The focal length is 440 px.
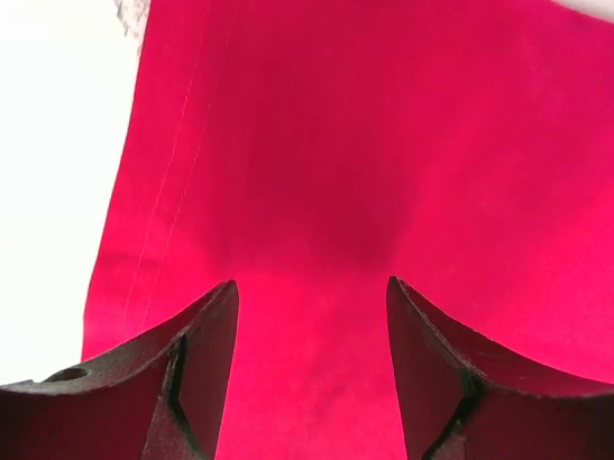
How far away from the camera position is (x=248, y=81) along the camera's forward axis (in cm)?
12.6

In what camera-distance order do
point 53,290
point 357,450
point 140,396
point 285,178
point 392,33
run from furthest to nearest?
point 357,450, point 53,290, point 285,178, point 392,33, point 140,396

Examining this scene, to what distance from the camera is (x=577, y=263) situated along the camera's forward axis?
0.16m

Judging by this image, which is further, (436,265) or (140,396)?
(436,265)

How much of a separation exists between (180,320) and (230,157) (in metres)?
0.05

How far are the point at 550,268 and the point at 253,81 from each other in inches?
4.86

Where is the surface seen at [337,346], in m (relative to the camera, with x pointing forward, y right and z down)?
(0.178, 0.012, 0.047)

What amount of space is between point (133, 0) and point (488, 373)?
0.12 meters

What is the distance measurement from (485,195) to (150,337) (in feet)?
0.37

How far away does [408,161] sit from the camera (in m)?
0.14

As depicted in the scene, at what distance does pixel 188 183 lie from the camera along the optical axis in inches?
5.59

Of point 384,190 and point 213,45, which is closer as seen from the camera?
point 213,45

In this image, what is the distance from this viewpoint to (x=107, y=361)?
0.08 metres

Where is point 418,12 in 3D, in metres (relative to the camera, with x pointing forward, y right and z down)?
(0.117, 0.030, -0.058)

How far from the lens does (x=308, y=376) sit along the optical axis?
18.7 cm

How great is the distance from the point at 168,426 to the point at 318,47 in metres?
0.10

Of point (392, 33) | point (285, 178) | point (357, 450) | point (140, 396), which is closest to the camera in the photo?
point (140, 396)

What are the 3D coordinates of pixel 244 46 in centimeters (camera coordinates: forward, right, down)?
(12.1, -1.7, -5.0)

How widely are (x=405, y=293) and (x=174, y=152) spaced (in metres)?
0.08

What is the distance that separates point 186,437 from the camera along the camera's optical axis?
0.301ft

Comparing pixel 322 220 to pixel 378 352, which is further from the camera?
pixel 378 352

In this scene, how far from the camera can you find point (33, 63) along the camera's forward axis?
0.405 feet

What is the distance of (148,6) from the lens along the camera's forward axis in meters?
0.12
